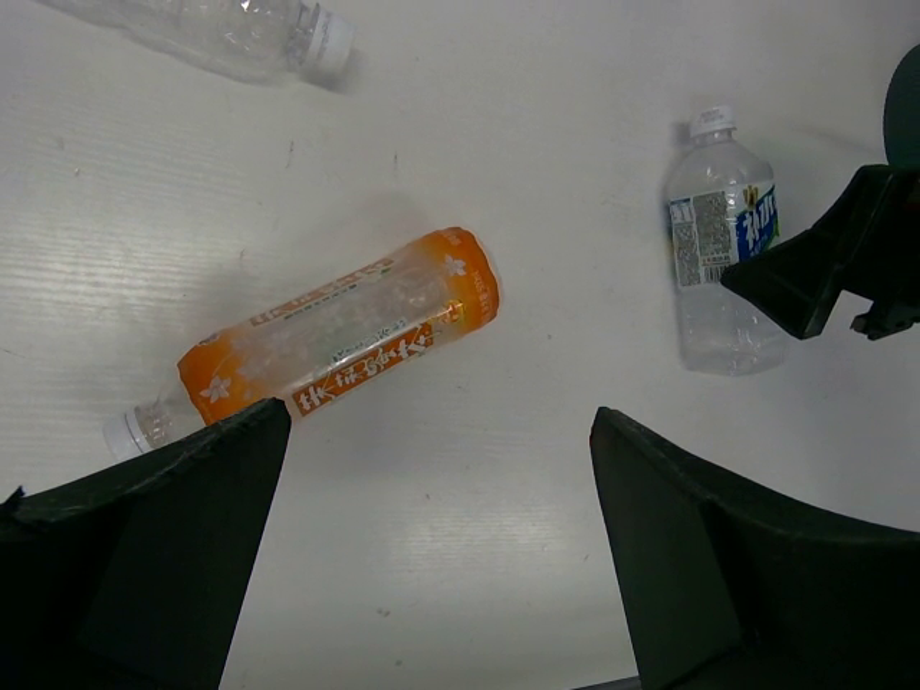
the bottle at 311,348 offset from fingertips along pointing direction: 9.9 cm.
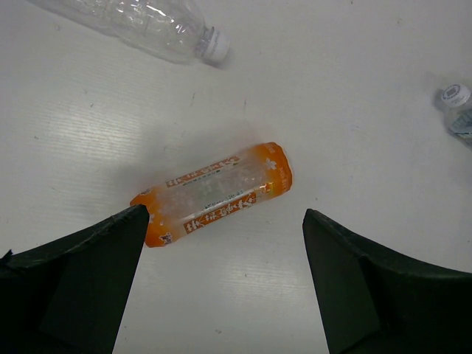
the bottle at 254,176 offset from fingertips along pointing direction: 11.5 cm.
